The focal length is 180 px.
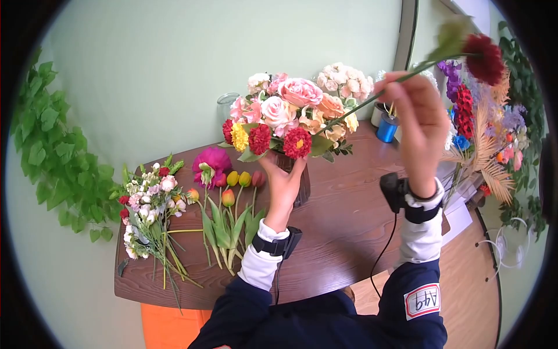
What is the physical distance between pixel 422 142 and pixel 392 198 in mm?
125

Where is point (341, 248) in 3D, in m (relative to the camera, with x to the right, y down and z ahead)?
(0.155, 0.179, 0.417)

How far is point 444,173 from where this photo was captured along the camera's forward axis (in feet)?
2.323

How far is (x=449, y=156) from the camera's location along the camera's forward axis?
54.9cm

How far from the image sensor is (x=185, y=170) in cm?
61.8

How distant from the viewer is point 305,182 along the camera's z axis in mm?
470

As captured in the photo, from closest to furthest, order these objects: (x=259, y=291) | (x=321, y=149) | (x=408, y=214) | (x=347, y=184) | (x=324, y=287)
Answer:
(x=408, y=214)
(x=321, y=149)
(x=259, y=291)
(x=324, y=287)
(x=347, y=184)

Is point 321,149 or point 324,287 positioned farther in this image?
point 324,287

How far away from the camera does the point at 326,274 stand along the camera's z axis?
0.379 m

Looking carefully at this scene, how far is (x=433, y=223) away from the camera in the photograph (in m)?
0.171

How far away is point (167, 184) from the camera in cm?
42.1

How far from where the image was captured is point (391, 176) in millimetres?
225

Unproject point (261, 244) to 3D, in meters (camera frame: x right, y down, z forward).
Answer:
(-0.035, 0.119, 0.305)

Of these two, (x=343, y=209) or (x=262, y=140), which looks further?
(x=343, y=209)

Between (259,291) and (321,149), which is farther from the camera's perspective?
(259,291)

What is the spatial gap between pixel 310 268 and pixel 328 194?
0.223 meters

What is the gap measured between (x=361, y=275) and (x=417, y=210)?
0.955 feet

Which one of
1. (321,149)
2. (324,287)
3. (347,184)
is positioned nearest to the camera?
(321,149)

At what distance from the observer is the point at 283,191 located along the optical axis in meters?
0.309

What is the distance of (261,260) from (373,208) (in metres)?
0.355

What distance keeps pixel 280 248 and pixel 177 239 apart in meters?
0.332

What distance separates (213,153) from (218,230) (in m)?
0.248

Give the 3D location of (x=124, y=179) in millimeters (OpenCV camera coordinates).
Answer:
(-601, 6, 493)
